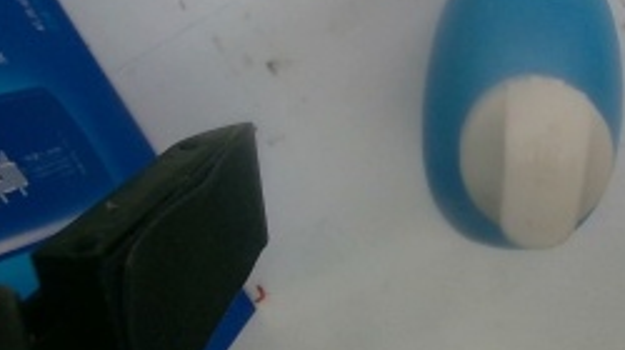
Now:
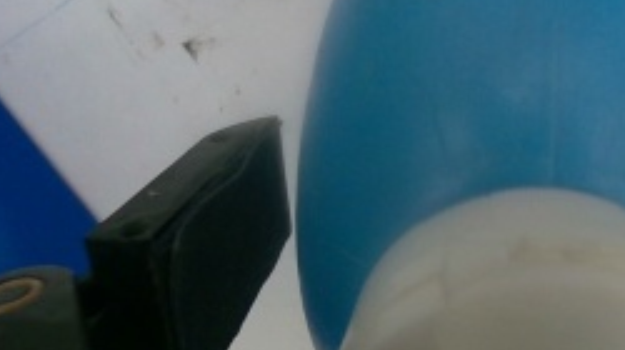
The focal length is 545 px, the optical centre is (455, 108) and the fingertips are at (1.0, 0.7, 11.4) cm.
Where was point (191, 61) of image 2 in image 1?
[271, 76]
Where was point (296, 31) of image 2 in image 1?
[351, 56]
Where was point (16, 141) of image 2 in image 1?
[134, 134]
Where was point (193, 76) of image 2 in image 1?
[271, 88]
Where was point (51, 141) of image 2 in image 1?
[157, 136]
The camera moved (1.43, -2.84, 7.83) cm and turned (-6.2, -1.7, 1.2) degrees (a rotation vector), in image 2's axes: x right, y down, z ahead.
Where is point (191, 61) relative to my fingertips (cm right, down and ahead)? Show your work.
Match in image 1: (271, 76)
Lens distortion: small
Without the rotation = (271, 76) rotated by (6.2, 1.7, -1.2) degrees = (286, 21)
Parallax in x = 286 - 191 = 95 px
Pixels from centre = 286 - 455 = -169 px
Depth = (focal length * move right - pixels from centre * move ahead) / parallax = (545 * 1.43 - (-169) * 7.83) / 95 = (779.35 - (-1323.27)) / 95 = 2102.62 / 95 = 22.1 cm
Right of the camera = (x - centre x) * depth / focal length = (191 - 455) * 22.1 / 545 = -10.7 cm
Down from the camera = (y - centre y) * depth / focal length = (61 - 108) * 22.1 / 545 = -1.9 cm
Offset = (right, down, depth) - fingertips = (-10.7, -1.9, 22.1) - (1.0, 0.7, 11.4) = (-11.7, -2.6, 10.7) cm
Is that point where the fingertips would close? no
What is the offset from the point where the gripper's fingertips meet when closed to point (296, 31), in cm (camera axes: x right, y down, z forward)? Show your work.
Match in image 1: (351, 56)
Lens distortion: small
Without the rotation = (351, 56) rotated by (6.2, 1.7, -1.2) degrees = (364, -2)
Parallax in x = 364 - 296 = 68 px
Pixels from centre = 364 - 455 = -91 px
Depth = (focal length * move right - pixels from centre * move ahead) / parallax = (545 * 1.43 - (-91) * 7.83) / 68 = (779.35 - (-712.53)) / 68 = 1491.88 / 68 = 21.9 cm
Right of the camera = (x - centre x) * depth / focal length = (296 - 455) * 21.9 / 545 = -6.4 cm
Down from the camera = (y - centre y) * depth / focal length = (31 - 108) * 21.9 / 545 = -3.1 cm
Offset = (right, down, depth) - fingertips = (-6.4, -3.1, 21.9) - (1.0, 0.7, 11.4) = (-7.4, -3.8, 10.5) cm
Is that point where the fingertips would close? no
